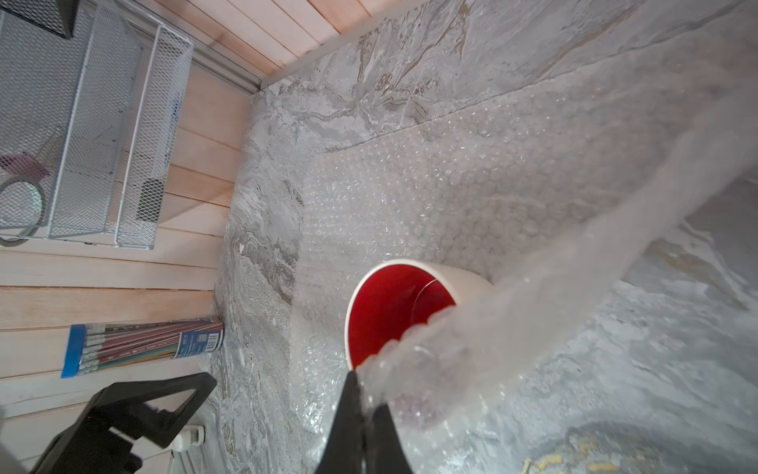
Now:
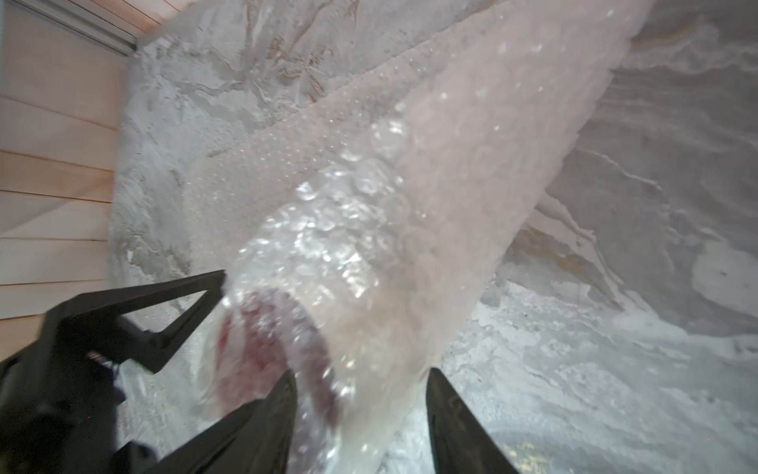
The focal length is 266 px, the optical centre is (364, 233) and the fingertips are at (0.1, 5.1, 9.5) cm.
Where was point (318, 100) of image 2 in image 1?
[422, 122]
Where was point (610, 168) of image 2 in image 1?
[731, 175]
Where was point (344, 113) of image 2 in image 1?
[445, 131]
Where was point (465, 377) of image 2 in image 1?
[562, 366]
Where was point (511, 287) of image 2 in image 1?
[615, 284]
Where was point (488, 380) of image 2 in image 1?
[589, 370]
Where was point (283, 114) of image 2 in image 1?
[388, 134]
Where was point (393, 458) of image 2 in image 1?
[481, 438]
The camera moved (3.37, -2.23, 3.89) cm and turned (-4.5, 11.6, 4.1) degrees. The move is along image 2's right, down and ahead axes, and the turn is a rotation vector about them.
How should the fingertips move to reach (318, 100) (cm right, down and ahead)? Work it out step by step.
Same point in image 1: (422, 122)
Lens distortion: small
Without the rotation = (422, 122) rotated by (4.5, -11.6, -4.1) degrees = (359, 97)
Disparity in x = 359 - 318 = 41 px
Pixels from centre = 359 - 364 = -5 px
Depth = (focal length * move right - pixels from centre * move ahead) / disparity = (266 * 3.37 - (-5) * 3.89) / 41 = (896.42 - (-19.45)) / 41 = 915.87 / 41 = 22.3 cm
Right of the camera ≈ -3.9 cm
Down from the camera ≈ -10.4 cm
Offset = (right, down, depth) - fingertips = (-3.9, -10.4, 22.3) - (0.1, 5.1, 9.5) = (-4.0, -15.5, 12.8) cm
Between the fingers? no
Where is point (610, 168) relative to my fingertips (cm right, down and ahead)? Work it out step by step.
Same point in image 1: (731, 175)
Lens distortion: small
Without the rotation = (731, 175) rotated by (4.5, -11.6, -4.1) degrees = (608, 147)
Disparity in y = 147 - 168 = -21 px
Pixels from centre = 147 - 233 = -86 px
Depth = (focal length * move down - pixels from centre * move ahead) / disparity = (266 * (-2.23) - (-86) * 3.89) / (-21) = (-593.18 - (-334.54)) / (-21) = -258.64 / (-21) = 12.3 cm
Right of the camera ≈ 11.5 cm
Down from the camera ≈ -2.8 cm
Offset = (right, down, depth) - fingertips = (11.5, -2.8, 12.3) - (0.1, 5.1, 9.5) = (11.4, -7.9, 2.8) cm
Between the fingers? no
